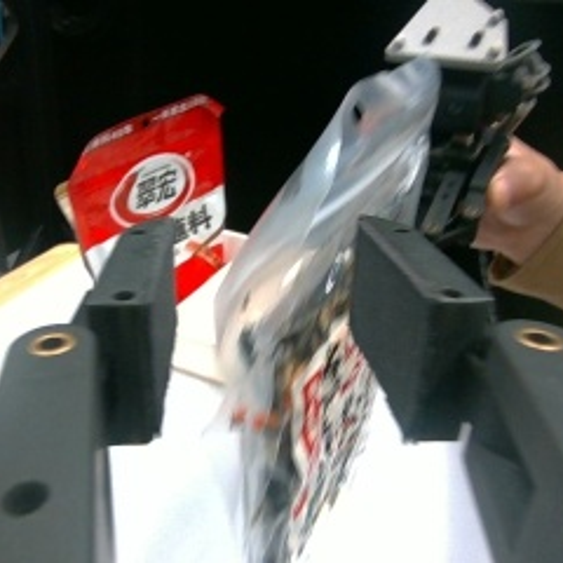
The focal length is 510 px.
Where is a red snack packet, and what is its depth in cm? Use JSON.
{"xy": [146, 174], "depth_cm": 44.3}
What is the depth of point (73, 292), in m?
0.60
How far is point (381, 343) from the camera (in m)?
0.10
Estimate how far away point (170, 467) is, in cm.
38.1
